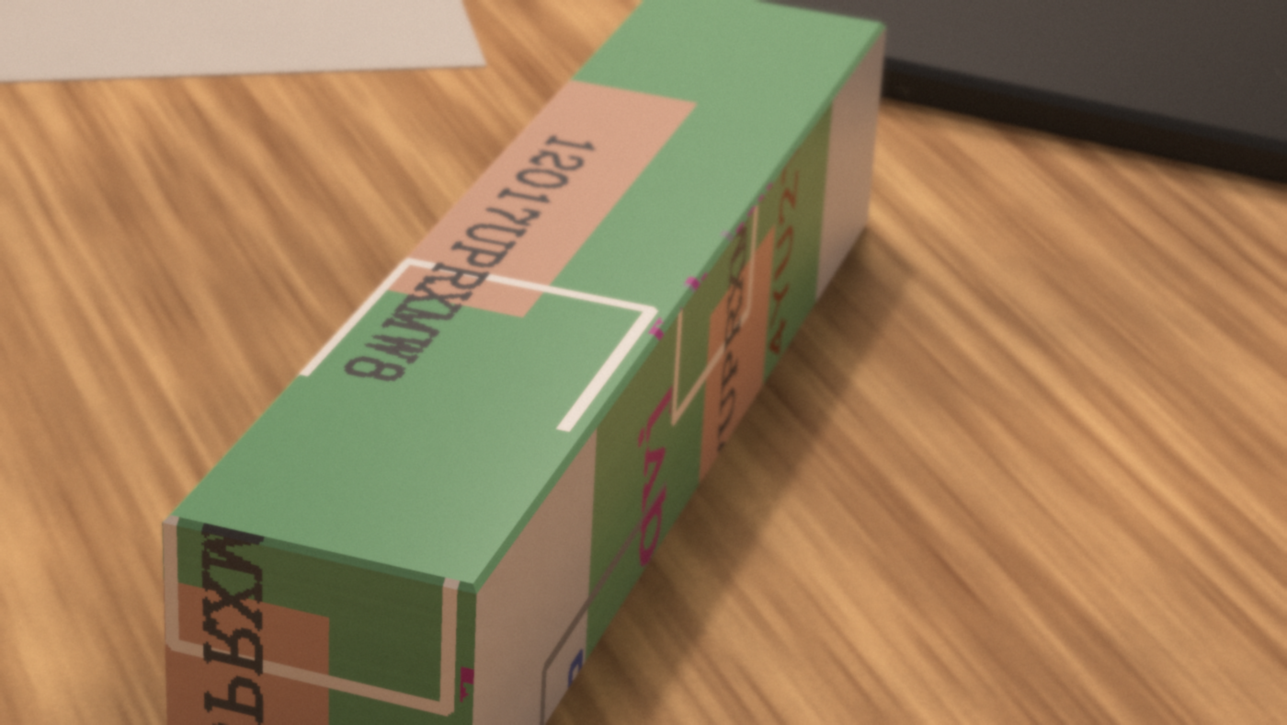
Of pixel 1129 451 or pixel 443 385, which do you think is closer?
pixel 443 385

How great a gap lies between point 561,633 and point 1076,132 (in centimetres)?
21.2

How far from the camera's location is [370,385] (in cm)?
42.3

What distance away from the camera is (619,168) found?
1.596 feet

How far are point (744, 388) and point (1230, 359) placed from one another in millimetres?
86

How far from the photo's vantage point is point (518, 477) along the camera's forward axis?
0.41m

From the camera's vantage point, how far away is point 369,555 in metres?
0.39

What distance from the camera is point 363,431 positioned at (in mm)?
413

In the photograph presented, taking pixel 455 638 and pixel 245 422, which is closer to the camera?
pixel 455 638

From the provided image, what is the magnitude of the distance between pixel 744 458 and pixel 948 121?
13.5 centimetres

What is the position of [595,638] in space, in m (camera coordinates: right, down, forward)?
(-0.007, 0.038, 0.439)

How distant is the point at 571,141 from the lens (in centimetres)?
49.4

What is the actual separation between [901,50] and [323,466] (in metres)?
0.24

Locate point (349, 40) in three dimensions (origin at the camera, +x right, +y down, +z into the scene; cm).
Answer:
(-5.7, -6.2, 62.1)

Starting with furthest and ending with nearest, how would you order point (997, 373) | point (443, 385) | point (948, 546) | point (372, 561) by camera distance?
1. point (997, 373)
2. point (948, 546)
3. point (443, 385)
4. point (372, 561)

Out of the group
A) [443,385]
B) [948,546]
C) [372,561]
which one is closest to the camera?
[372,561]

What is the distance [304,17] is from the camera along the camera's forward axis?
63.0cm

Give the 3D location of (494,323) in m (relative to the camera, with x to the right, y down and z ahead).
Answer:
(-0.021, -0.005, 0.441)

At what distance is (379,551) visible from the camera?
388 millimetres

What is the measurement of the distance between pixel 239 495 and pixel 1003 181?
0.22 meters

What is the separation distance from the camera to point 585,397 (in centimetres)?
42.4

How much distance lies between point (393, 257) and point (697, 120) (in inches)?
2.61

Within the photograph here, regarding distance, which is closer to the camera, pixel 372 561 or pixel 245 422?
pixel 372 561
